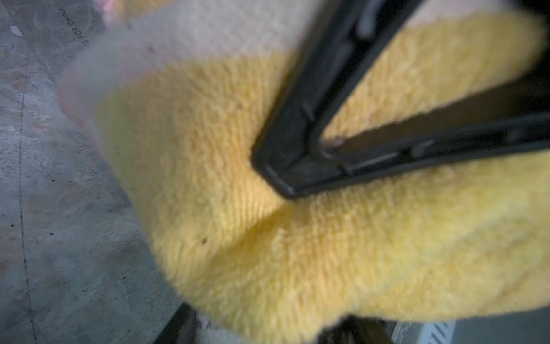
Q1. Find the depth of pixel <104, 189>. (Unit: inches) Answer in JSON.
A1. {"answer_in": 6.7}

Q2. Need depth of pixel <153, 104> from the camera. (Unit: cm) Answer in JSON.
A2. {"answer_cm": 4.9}

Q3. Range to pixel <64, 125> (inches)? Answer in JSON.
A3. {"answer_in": 6.9}

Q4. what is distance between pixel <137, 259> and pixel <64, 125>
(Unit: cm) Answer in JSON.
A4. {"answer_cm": 13.3}

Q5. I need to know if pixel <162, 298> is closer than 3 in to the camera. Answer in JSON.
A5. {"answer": false}

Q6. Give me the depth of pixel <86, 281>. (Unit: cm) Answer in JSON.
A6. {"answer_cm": 14.6}

